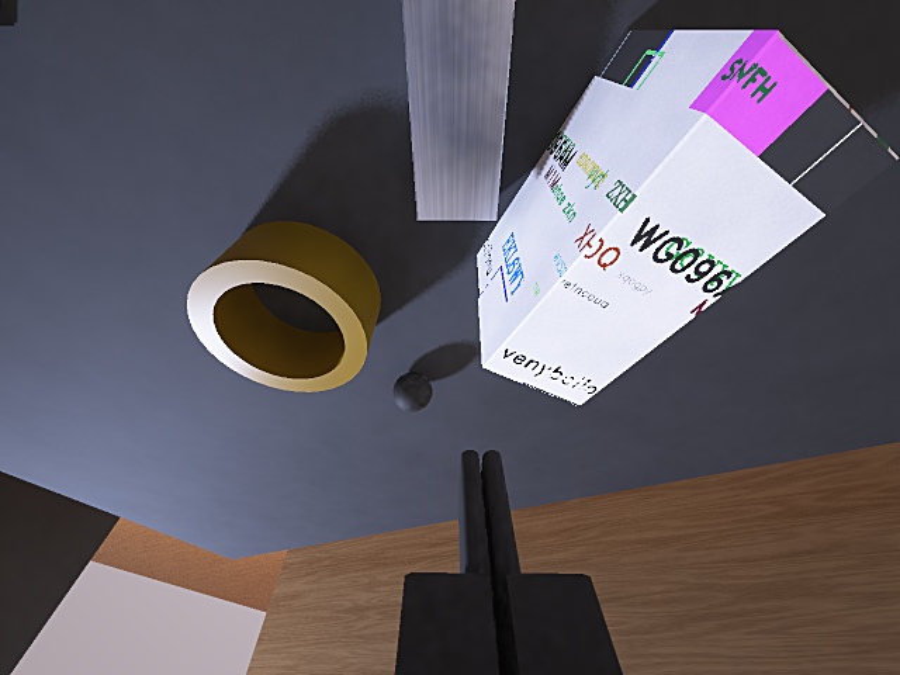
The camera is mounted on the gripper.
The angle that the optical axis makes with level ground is 49°.
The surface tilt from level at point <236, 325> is 90°.
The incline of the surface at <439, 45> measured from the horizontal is 0°.
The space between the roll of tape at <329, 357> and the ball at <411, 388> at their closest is 4 cm.
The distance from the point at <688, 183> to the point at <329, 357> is 22 cm.
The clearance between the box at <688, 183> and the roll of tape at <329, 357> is 7 cm.
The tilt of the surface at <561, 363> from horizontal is 0°.
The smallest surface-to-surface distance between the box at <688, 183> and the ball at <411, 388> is 11 cm.
